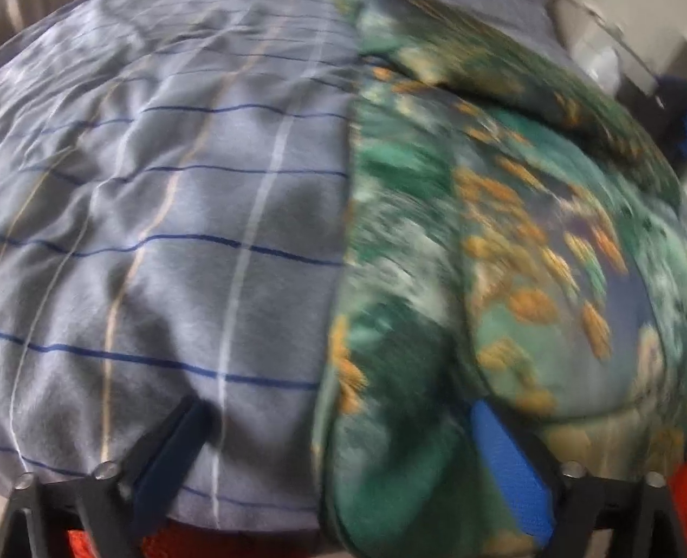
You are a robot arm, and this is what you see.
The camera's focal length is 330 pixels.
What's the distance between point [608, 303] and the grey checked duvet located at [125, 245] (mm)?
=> around 217 mm
